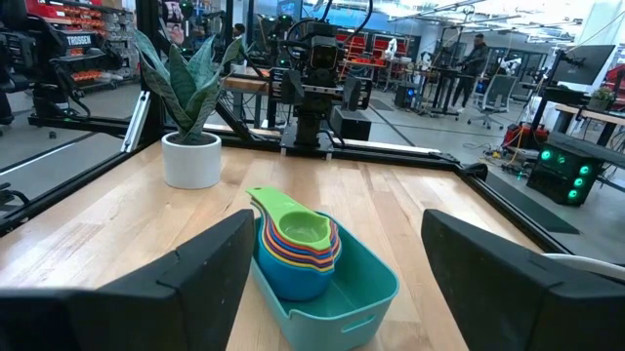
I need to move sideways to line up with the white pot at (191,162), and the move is 8 inches to the left.
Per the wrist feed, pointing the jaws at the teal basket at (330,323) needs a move down.
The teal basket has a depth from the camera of 9 inches.
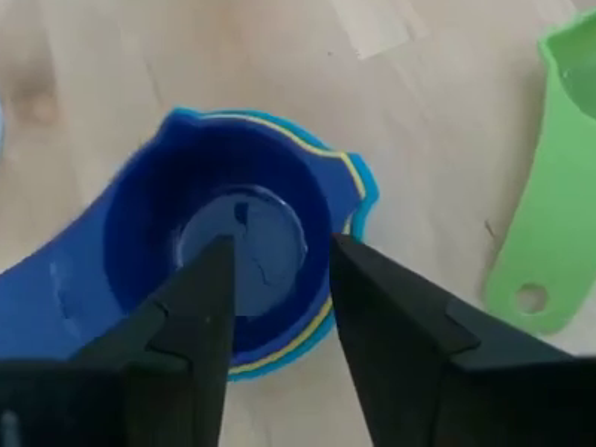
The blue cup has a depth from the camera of 7 inches.
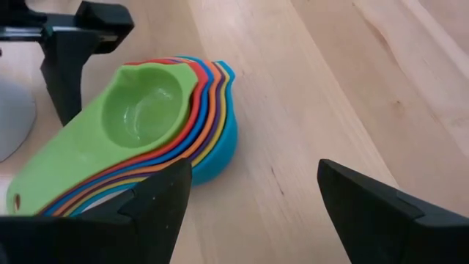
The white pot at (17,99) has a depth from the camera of 9 inches.
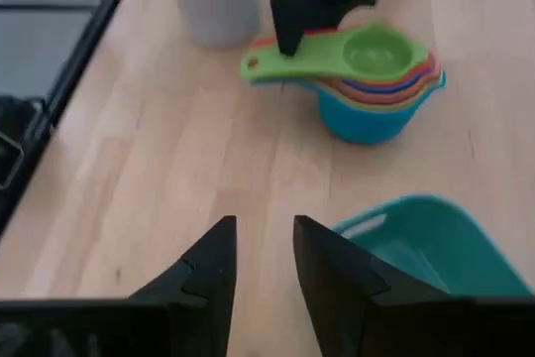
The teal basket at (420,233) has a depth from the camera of 9 inches.
